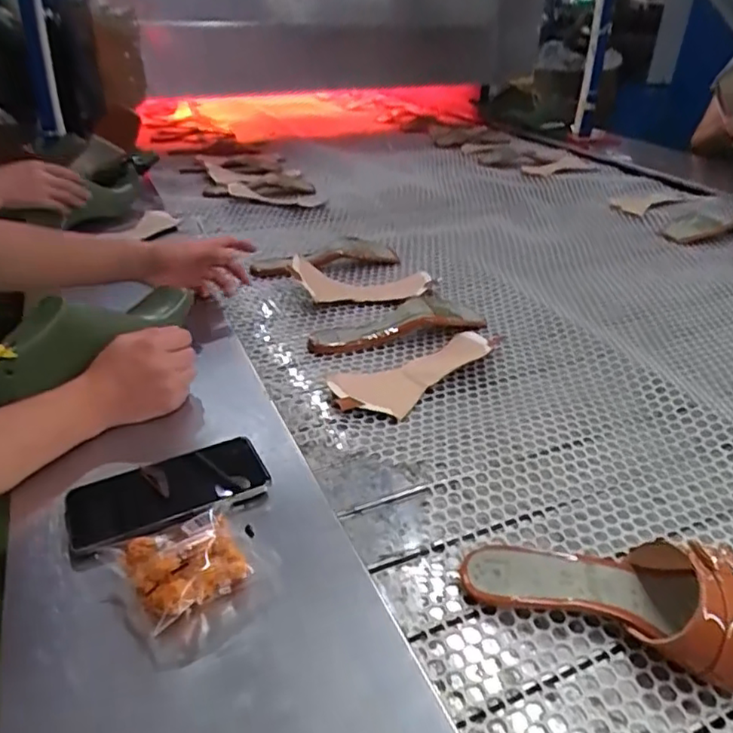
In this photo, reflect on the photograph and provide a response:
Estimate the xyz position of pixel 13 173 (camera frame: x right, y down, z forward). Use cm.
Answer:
(-53.6, -29.3, 91.0)

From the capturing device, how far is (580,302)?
90.9 centimetres

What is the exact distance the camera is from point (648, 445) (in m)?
0.624

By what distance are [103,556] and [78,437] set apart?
154 mm

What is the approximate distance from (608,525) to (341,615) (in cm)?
25.9

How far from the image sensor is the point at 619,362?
0.749m

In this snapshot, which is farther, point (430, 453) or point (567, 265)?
point (567, 265)

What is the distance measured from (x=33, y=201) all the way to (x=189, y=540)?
765 millimetres

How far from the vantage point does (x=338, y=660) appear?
0.392m

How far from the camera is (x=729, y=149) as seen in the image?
176.3cm

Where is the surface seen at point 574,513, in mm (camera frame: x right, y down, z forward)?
(188, 133, 541)

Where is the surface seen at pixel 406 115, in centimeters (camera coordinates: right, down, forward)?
(15.5, -98.4, 234.2)

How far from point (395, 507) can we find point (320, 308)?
0.418 metres

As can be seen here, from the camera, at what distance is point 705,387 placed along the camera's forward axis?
0.699 metres

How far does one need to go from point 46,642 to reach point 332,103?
215.5 cm

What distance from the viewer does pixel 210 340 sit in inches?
29.73

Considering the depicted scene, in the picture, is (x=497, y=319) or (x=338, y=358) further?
(x=497, y=319)

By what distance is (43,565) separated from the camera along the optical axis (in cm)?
46.0

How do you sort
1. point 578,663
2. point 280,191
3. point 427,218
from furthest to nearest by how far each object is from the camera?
point 280,191
point 427,218
point 578,663

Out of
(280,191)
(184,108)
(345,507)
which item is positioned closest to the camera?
(345,507)

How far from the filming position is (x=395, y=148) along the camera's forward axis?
5.864 feet

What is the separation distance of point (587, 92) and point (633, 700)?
183.1cm

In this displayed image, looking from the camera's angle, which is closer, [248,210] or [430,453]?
[430,453]
